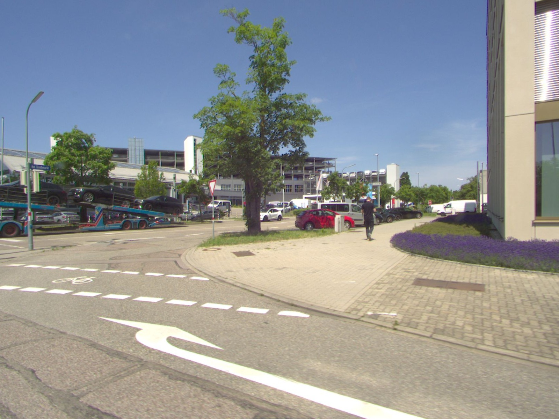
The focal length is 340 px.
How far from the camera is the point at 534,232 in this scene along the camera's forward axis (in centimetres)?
1085

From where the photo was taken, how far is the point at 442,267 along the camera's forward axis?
8563 mm

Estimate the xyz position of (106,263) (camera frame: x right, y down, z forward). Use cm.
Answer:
(-541, 162, 1056)

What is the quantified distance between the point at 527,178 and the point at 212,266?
1011 centimetres

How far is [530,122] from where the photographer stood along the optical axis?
35.8 feet

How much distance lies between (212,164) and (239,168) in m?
2.90

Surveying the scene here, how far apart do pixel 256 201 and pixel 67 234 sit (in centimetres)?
1394

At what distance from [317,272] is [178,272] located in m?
3.73

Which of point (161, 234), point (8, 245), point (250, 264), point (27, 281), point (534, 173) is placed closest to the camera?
point (27, 281)

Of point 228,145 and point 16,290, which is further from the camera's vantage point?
point 228,145

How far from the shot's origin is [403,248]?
35.9 ft

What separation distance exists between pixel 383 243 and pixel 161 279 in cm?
895

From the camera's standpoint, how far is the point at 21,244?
1618 cm

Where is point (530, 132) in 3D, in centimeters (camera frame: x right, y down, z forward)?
(782, -232, 1088)

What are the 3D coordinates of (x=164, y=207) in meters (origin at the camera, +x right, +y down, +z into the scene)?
(-10.13, -0.15, 30.05)

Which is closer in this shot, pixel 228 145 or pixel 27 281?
pixel 27 281

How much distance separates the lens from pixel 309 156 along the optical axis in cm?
1903

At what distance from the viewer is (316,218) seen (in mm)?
22666

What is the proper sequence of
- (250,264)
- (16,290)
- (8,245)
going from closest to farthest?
(16,290) < (250,264) < (8,245)

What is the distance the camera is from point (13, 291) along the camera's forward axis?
6.75m

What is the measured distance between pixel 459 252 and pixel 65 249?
47.4 ft

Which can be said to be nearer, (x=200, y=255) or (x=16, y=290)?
(x=16, y=290)

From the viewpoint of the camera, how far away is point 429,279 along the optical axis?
732cm
